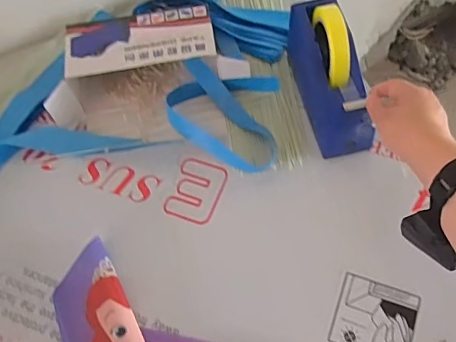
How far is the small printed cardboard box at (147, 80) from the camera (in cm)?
66.3
